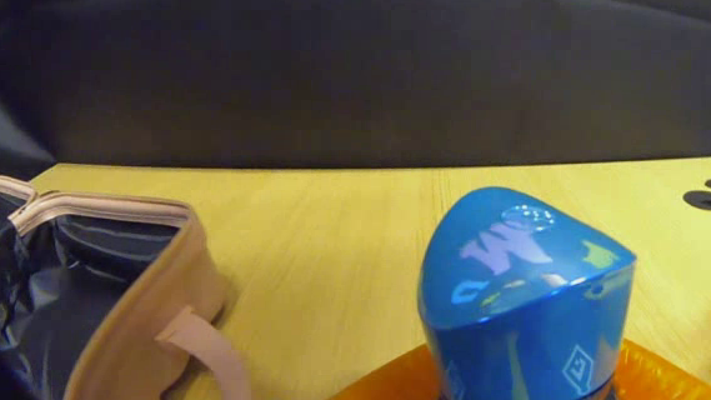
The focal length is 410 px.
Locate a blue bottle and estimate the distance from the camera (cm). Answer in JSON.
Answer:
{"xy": [524, 321], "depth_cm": 6.8}

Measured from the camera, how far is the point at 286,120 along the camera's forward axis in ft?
1.385

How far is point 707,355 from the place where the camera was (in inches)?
6.01

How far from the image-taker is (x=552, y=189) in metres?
0.368

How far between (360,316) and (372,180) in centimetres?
20.7

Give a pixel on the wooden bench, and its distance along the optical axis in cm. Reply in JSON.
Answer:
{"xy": [331, 253], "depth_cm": 32.7}

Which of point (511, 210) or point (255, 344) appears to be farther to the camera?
point (255, 344)

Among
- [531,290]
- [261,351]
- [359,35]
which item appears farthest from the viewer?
[359,35]

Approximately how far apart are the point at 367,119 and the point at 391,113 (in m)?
0.026

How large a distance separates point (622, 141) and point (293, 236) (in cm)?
38.1

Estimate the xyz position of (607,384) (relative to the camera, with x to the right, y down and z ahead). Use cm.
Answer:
(5.7, 5.7, 7.8)

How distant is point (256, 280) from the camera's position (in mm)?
302

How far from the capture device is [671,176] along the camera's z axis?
1.155ft

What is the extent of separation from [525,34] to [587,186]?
19.3cm

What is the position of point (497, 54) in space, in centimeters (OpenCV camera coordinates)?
(13.1, -16.1, 34.6)

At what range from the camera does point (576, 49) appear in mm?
330

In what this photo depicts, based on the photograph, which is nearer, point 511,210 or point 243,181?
point 511,210

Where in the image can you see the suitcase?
(106, 303)

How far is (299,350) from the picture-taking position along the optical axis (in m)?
0.234

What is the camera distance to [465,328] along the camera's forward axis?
2.91 inches
